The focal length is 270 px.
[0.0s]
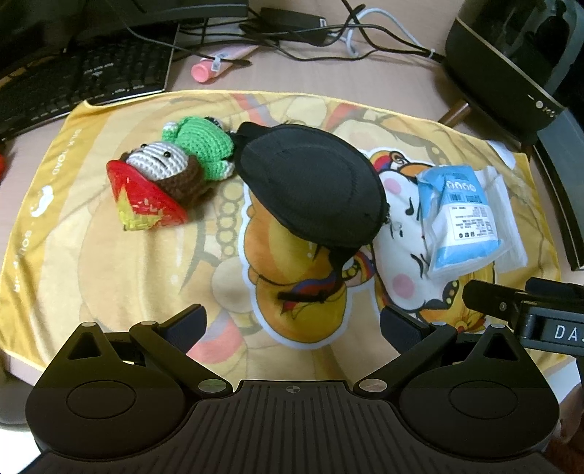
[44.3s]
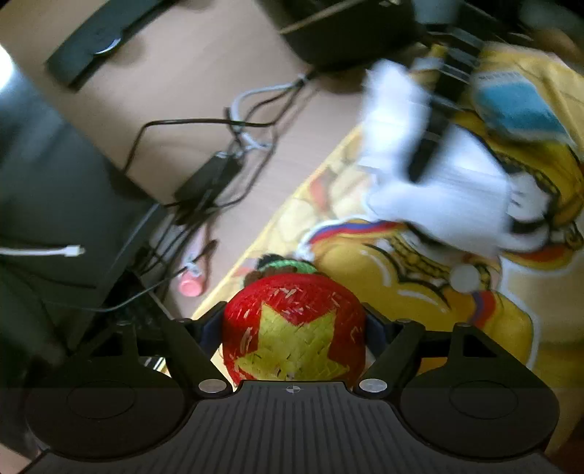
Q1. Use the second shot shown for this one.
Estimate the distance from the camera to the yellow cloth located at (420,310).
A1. 0.161 m

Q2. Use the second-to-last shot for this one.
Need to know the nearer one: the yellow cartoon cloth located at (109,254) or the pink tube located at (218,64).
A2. The yellow cartoon cloth

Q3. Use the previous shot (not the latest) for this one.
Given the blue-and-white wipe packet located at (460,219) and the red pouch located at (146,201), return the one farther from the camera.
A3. The blue-and-white wipe packet

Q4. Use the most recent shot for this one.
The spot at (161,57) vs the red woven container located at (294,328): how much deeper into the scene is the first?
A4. 0.212 m

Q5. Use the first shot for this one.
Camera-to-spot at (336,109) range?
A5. 0.288 m

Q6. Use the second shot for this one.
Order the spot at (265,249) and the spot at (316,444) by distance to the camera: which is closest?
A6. The spot at (316,444)

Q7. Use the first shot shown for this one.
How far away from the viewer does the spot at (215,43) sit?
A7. 0.314 m

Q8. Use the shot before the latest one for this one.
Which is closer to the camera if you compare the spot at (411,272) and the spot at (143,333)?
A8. The spot at (143,333)

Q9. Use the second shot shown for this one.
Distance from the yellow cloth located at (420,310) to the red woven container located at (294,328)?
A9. 0.099 m

